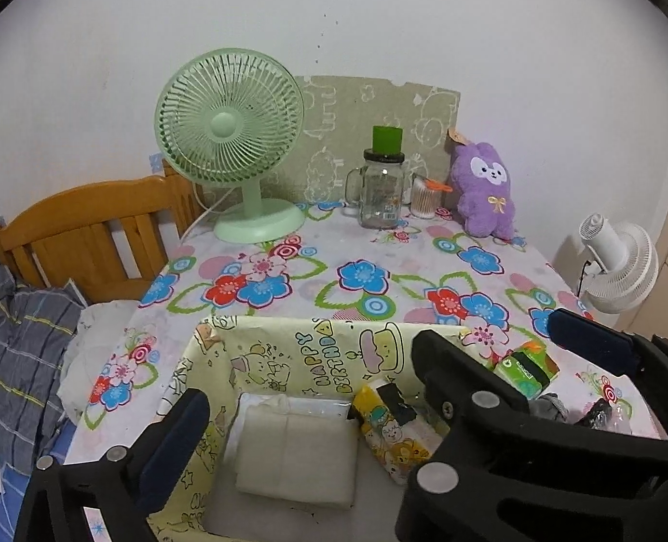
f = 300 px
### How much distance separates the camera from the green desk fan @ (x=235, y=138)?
35.8 cm.

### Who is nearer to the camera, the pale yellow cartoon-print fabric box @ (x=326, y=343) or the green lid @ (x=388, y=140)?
The pale yellow cartoon-print fabric box.

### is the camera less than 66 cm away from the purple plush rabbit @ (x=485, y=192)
Yes.

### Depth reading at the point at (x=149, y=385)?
25.0 cm.

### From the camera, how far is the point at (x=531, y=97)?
50.2 cm.

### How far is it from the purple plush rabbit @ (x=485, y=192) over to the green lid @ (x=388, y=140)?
22.4 cm.

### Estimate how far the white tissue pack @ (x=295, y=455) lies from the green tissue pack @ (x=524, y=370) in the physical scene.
23.7 cm.

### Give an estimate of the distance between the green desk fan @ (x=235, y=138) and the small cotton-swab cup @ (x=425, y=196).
38.2 cm.

